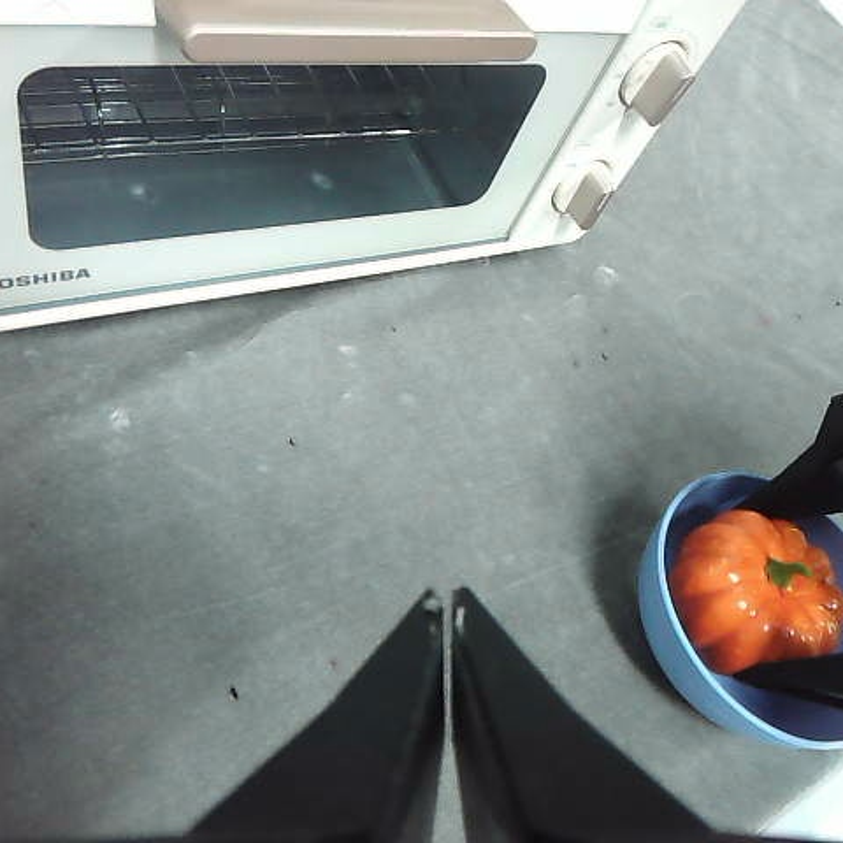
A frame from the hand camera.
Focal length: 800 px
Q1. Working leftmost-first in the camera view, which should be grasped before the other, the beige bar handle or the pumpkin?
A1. The beige bar handle.

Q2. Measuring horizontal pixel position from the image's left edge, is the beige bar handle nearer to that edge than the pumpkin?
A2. Yes.

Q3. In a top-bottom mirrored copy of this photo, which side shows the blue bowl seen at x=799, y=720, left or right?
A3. Right.

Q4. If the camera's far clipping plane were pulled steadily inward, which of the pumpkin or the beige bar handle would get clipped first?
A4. The pumpkin.

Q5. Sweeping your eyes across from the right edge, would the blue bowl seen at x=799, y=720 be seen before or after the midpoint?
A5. Before.

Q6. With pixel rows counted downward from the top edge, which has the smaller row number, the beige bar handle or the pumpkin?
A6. The beige bar handle.

